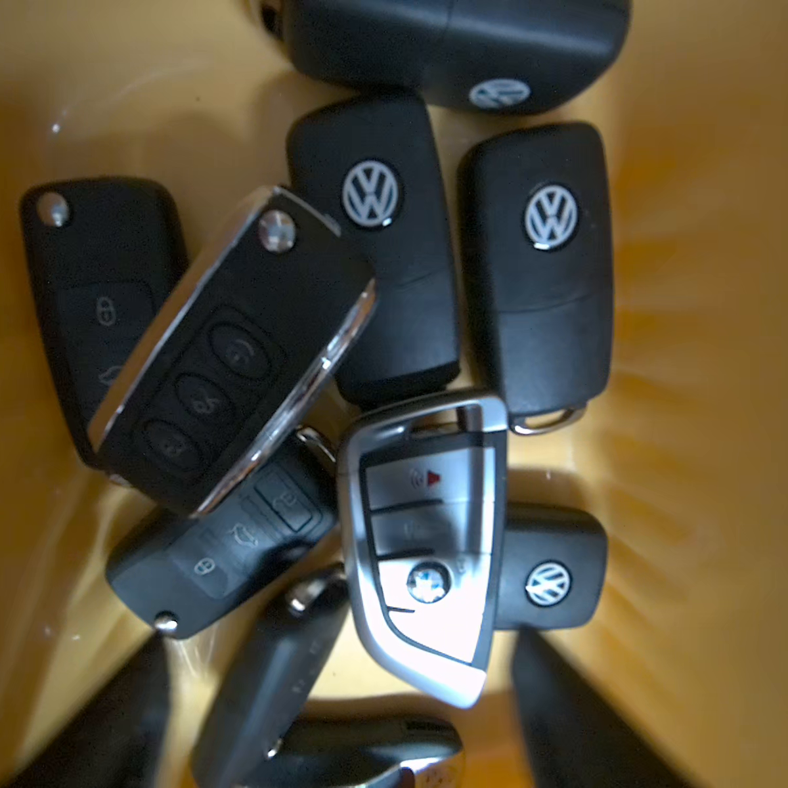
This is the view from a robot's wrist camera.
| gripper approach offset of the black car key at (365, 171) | 39mm |
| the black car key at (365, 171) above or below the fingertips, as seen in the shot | Above |
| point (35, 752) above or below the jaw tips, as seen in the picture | Below |
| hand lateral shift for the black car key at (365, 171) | Right 6mm |
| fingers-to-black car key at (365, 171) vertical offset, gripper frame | Up 86mm |
